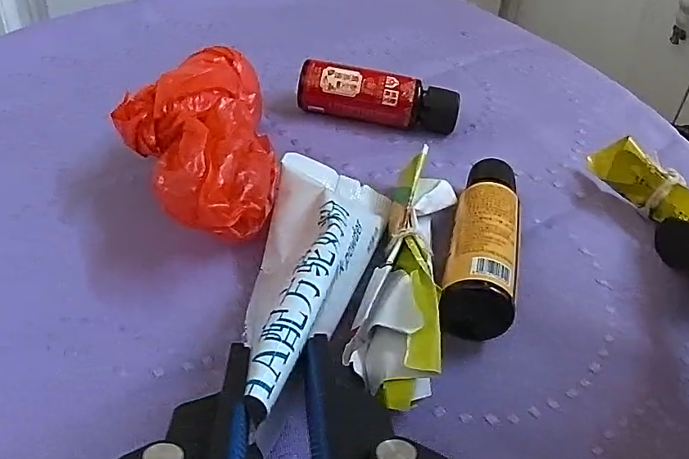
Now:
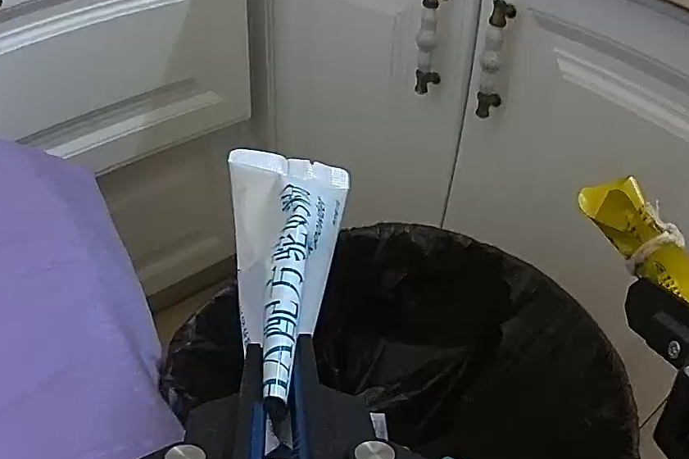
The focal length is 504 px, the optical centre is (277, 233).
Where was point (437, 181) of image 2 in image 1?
[669, 112]
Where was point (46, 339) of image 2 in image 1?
[639, 122]
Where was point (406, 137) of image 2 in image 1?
[645, 75]
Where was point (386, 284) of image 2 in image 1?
hidden
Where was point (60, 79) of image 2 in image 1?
out of view
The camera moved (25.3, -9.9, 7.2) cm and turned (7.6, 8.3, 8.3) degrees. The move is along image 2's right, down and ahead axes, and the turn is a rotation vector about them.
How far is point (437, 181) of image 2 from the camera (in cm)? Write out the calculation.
Same point in image 1: (669, 112)
Lens distortion: too large to triangulate
Depth ≈ 56.4 cm
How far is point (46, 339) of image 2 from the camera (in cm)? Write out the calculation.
Same point in image 1: (639, 122)
Lens distortion: too large to triangulate
Depth ≈ 18.6 cm
